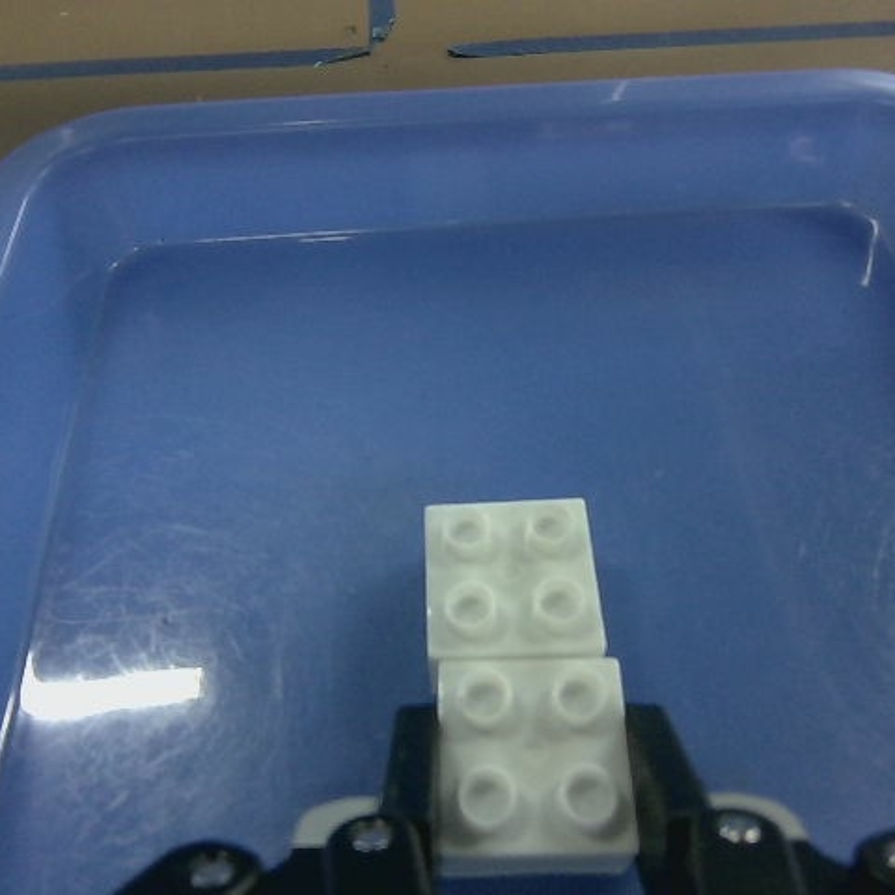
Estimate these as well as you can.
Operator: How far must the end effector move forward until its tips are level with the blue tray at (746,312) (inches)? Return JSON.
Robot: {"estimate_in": 3}
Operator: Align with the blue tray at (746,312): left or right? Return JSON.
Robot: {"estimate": "right"}
